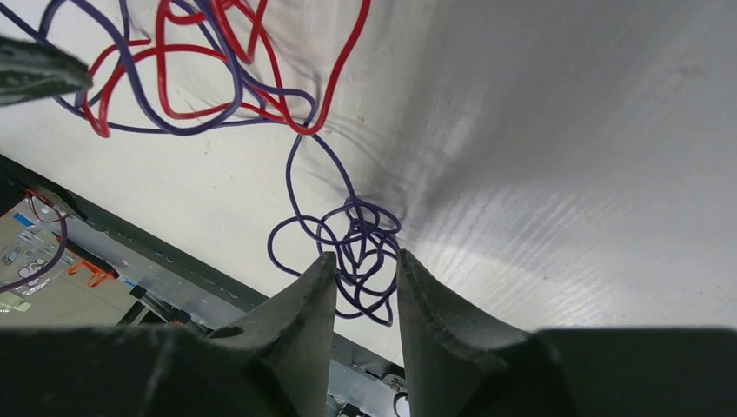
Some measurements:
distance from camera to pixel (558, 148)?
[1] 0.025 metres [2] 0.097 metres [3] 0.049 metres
2
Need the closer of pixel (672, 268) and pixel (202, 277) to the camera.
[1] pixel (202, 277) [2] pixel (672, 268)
2
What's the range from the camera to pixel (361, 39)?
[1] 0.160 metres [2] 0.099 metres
2
